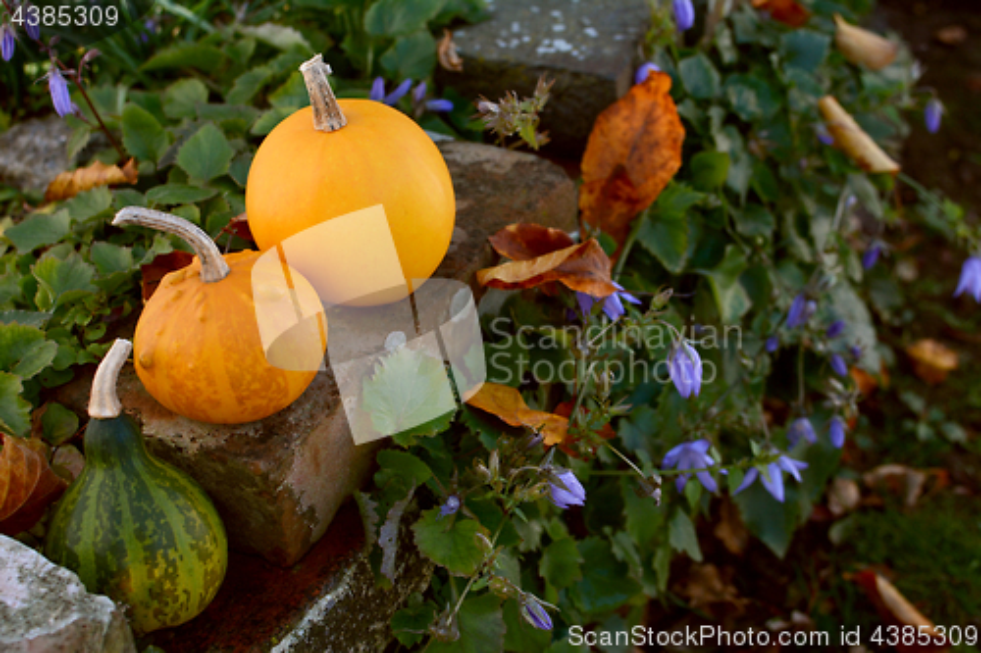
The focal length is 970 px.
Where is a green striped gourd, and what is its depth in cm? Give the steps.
Position in the image: (136, 520)
Edges: (97, 371), (175, 622)
Size in the image = √((175 − 97)² + (622 − 371)²) = 263 px
Physical size ≈ 10.4 cm
Distance from the camera = focal length × physical size / size in the image = 970 × 10.4 / 263 = 38.4 cm
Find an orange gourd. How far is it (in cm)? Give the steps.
Position in the image: (346, 185)
Edges: (301, 67), (414, 287)
Size in the image = √((414 − 301)² + (287 − 67)²) = 247 px
Physical size ≈ 10.7 cm
Distance from the camera = focal length × physical size / size in the image = 970 × 10.7 / 247 = 42.0 cm
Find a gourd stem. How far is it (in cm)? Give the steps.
Position in the image: (185, 232)
Edges: (128, 206), (230, 269)
Size in the image = √((230 − 128)² + (269 − 206)²) = 120 px
Physical size ≈ 4.8 cm
Distance from the camera = focal length × physical size / size in the image = 970 × 4.8 / 120 = 38.8 cm
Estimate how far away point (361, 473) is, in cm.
47.0
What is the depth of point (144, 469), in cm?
38.8
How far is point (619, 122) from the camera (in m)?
0.58
